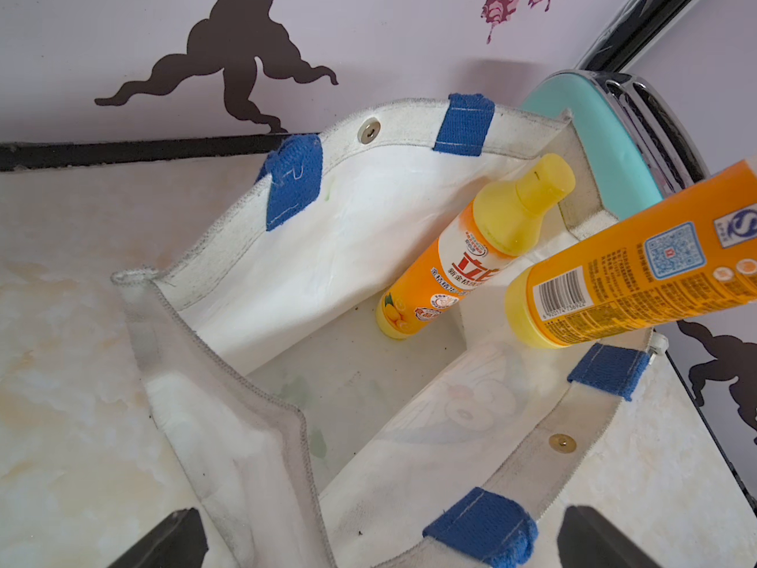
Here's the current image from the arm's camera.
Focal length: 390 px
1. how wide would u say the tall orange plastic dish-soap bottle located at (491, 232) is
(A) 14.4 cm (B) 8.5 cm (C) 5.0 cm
(C) 5.0 cm
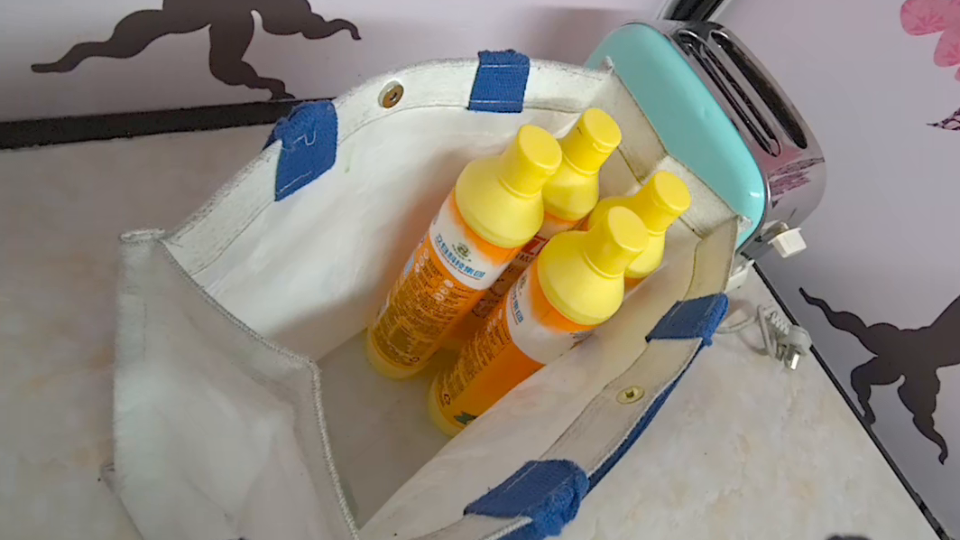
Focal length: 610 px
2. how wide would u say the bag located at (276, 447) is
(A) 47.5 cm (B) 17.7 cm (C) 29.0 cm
(B) 17.7 cm
